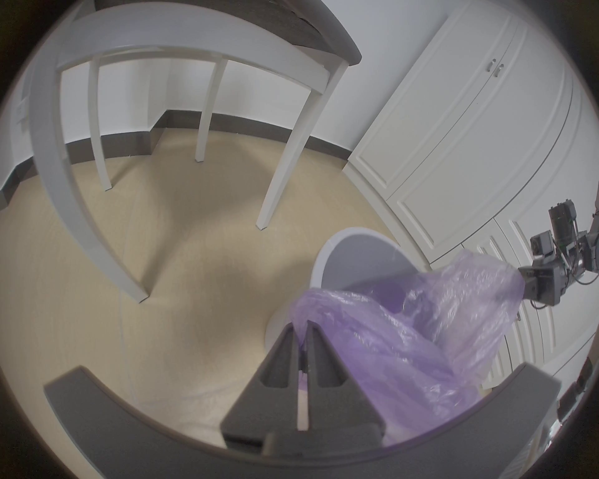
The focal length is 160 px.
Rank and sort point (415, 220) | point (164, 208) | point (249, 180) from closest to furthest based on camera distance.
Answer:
point (164, 208)
point (249, 180)
point (415, 220)

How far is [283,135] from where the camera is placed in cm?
88.7

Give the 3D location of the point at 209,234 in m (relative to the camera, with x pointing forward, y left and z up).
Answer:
(0.367, 0.222, 0.014)

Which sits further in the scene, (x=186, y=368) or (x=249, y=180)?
(x=249, y=180)

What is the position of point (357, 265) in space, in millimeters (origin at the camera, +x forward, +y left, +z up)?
(245, -91, -40)

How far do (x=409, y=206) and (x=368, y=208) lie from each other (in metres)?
0.23

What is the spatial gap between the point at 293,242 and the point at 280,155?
0.56 m

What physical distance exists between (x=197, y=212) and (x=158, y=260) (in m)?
0.16

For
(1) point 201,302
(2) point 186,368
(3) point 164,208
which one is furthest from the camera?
(3) point 164,208

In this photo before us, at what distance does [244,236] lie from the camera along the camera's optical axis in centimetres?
41.0

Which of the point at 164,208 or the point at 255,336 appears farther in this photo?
the point at 164,208

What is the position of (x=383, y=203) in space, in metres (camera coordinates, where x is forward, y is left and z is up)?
(0.836, -0.473, 0.205)

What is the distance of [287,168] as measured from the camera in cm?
31.2

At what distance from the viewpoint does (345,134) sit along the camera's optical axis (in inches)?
40.58

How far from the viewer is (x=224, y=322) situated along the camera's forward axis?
10.70 inches

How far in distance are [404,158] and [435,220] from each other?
0.35m

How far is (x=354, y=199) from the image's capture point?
2.785ft

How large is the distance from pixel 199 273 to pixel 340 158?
4.281 feet

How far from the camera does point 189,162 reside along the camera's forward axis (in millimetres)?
479

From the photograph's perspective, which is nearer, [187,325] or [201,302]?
[187,325]

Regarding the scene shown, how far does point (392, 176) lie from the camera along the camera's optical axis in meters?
0.76

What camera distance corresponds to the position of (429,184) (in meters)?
0.61

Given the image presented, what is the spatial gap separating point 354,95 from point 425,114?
0.47 metres
